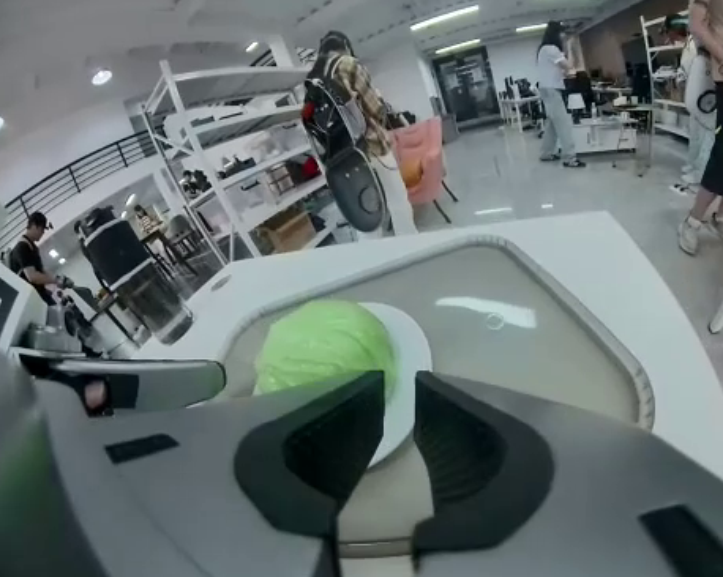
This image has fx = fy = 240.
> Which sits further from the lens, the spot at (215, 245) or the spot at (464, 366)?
spot at (215, 245)
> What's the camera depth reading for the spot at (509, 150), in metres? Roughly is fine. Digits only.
2.8
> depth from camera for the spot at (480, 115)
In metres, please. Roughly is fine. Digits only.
4.2
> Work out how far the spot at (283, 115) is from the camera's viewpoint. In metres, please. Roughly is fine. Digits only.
2.0
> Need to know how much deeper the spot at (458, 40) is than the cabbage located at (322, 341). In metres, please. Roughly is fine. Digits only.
3.0
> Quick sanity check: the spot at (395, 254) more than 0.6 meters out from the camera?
No
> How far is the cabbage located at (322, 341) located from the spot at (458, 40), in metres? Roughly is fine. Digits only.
6.5
